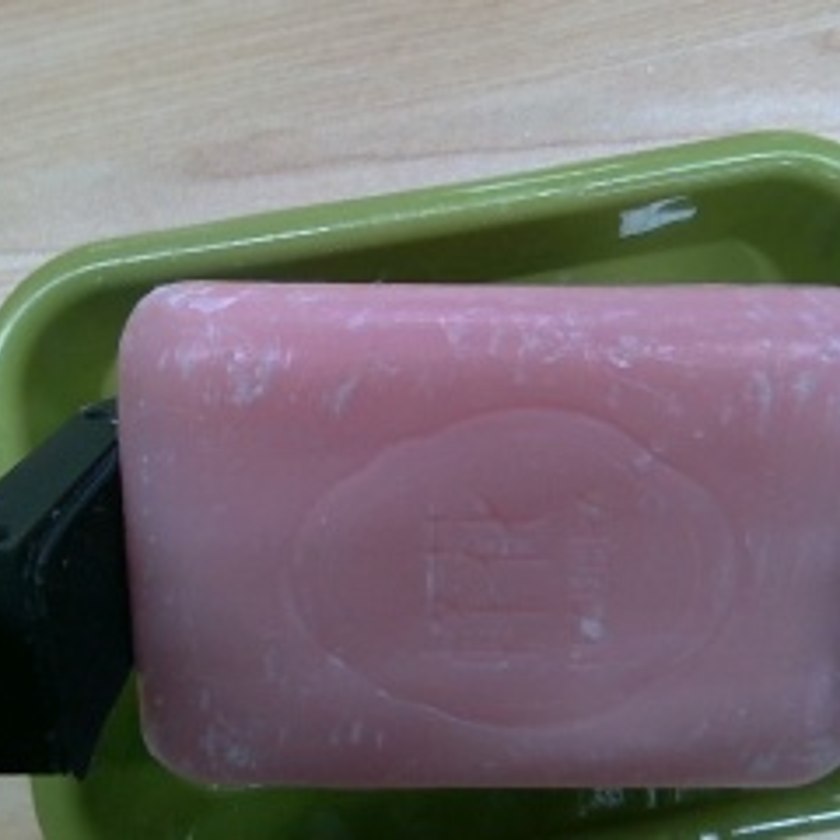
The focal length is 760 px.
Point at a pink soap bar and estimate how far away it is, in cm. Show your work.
Position in the image: (509, 505)
Opposite edges: (514, 288), (514, 785)
Apparent size = 785 − 288 = 497 px
Physical size ≈ 4.8 cm
Distance = focal length × physical size ÷ apparent size = 760 × 4.8 ÷ 497 = 7.3 cm
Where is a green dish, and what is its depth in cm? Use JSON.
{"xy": [757, 208], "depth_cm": 10.8}
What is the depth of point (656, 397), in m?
0.066
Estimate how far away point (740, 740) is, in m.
0.074
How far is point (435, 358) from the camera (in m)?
0.066
